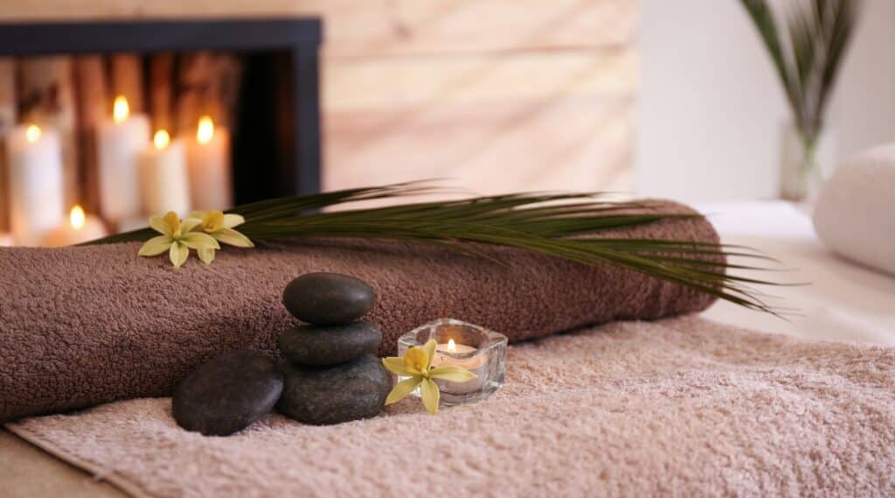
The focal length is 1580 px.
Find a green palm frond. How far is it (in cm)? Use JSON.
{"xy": [514, 231], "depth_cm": 108.2}
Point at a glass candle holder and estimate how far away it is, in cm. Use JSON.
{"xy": [462, 354], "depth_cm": 99.0}
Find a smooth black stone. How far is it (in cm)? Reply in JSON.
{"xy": [335, 391], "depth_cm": 96.1}
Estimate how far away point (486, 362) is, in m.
1.00
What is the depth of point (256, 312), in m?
1.01
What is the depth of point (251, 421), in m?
0.94
